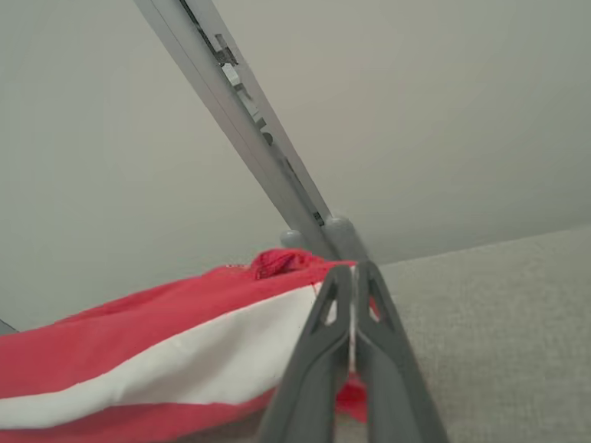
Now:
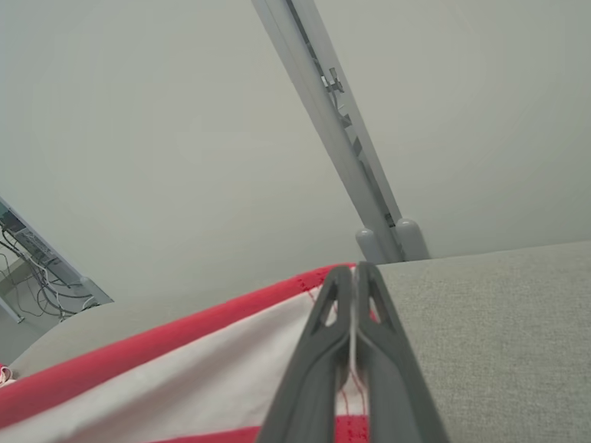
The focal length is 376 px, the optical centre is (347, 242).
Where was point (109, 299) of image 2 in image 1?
[12, 328]
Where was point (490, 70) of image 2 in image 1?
[413, 24]
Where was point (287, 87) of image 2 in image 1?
[166, 61]
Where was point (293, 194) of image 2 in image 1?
[198, 195]
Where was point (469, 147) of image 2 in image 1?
[398, 124]
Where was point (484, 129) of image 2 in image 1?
[412, 101]
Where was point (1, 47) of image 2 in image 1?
out of view
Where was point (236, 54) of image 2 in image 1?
[92, 20]
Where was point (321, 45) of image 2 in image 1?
[200, 2]
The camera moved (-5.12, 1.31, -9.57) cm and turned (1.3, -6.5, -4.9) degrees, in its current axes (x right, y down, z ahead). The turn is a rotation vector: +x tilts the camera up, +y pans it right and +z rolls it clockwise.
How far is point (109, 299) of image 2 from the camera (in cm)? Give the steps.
Same point in image 1: (12, 328)
Lens distortion: too large to triangulate
Estimated depth: about 115.1 cm
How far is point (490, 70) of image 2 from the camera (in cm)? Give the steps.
Same point in image 1: (413, 24)
Lens distortion: small
Without the rotation = (413, 24) rotated by (-1.3, 6.5, 4.9) degrees = (475, 37)
Parallax in y = 37 - 70 = -33 px
Pixels from centre = 37 - 242 = -205 px
Depth = (focal length * move down - pixels from centre * move ahead) / parallax = (376 * 1.31 - (-205) * (-9.57)) / (-33) = (492.56 - 1961.85) / (-33) = -1469.29 / (-33) = 44.5 cm
